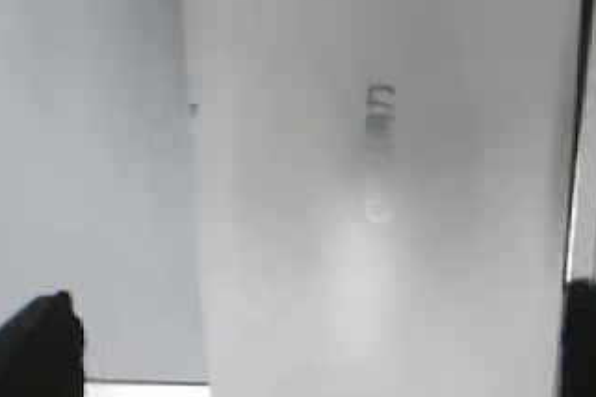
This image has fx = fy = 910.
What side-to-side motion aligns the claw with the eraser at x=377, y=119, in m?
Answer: 0.012 to the right
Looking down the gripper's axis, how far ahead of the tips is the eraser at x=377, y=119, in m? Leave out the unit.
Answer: 0.055
